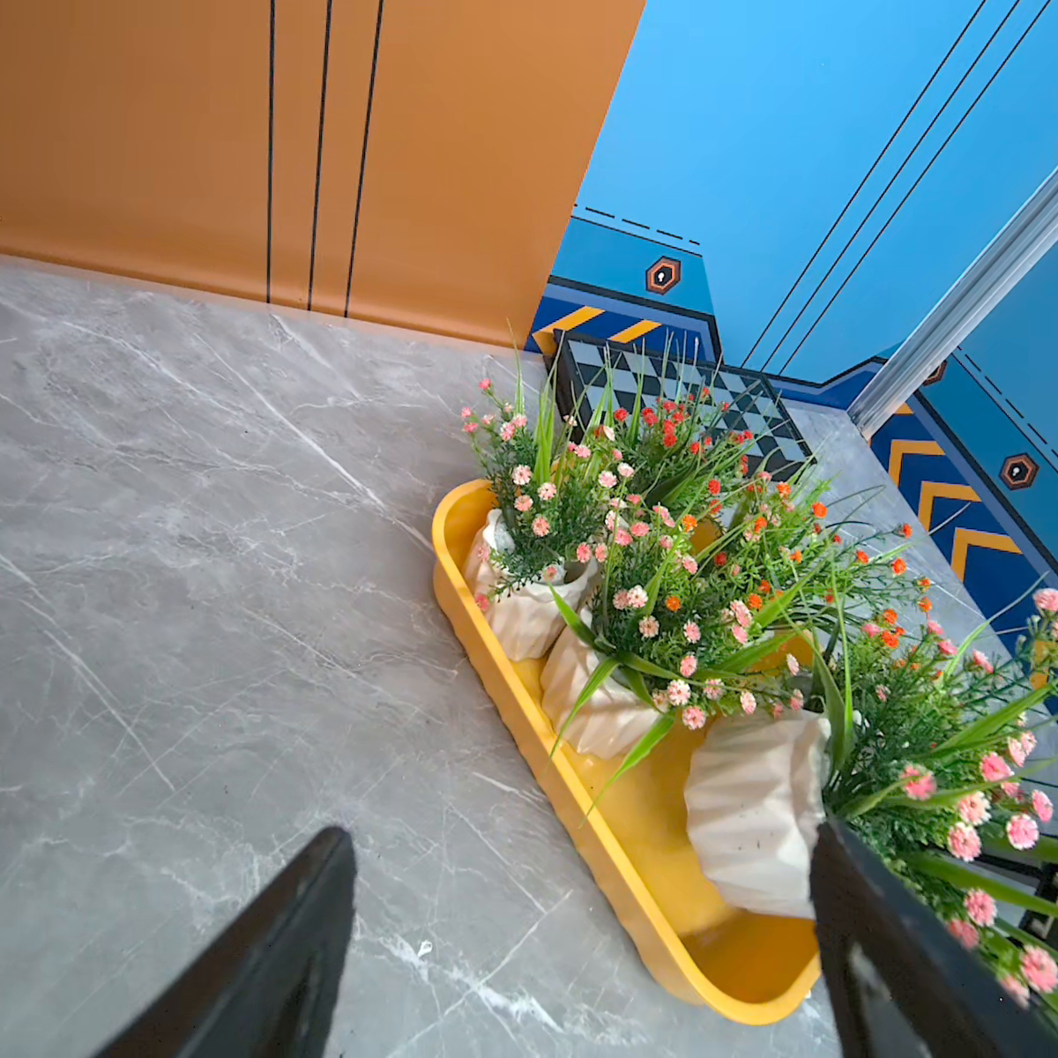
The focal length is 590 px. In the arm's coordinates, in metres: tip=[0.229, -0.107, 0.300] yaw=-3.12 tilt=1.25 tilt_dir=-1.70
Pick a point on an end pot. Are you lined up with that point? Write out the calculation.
End pot: pixel (751, 804)
Where the gripper would land, going straight down: (352, 1022)
Gap right in the picture ~ 0.166 m
Gap up in the picture ~ 0.079 m
Picture right, in the arm's axes = (cos(yaw), sin(yaw)) = (cos(-3.12), sin(-3.12)) = (-1.000, -0.022)
Picture up, in the arm's axes = (-sin(yaw), cos(yaw)) = (0.022, -1.000)
Move = gap right * picture right + gap up * picture up = 0.166 * (-1.000, -0.022) + 0.079 * (0.022, -1.000) = (-0.164, -0.083) m
Target = tip + move = (0.229, -0.107) + (-0.164, -0.083) = (0.065, -0.190) m
Length of the move = sqrt((-0.164)**2 + (-0.083)**2) = 0.184 m
Lined up (within 0.02 m)? 0.184 >= 0.02, so no
